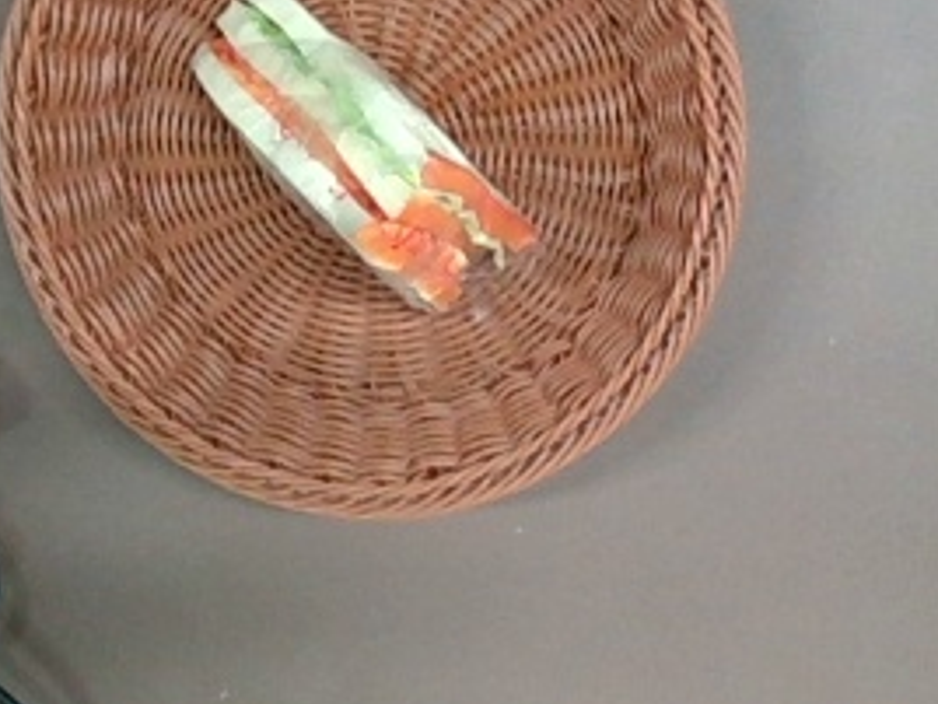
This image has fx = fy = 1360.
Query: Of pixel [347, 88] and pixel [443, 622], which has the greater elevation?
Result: pixel [347, 88]
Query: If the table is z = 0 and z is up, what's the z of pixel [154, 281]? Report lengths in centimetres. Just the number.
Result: 1.9
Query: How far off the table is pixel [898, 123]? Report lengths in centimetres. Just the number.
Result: 0.0
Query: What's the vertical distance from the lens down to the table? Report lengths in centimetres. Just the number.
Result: 58.3
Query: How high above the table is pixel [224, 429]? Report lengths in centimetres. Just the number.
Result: 4.2
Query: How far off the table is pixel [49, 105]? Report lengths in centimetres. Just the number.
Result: 4.2
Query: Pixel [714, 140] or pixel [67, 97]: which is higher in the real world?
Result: pixel [714, 140]
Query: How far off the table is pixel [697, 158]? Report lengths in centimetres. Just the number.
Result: 4.7
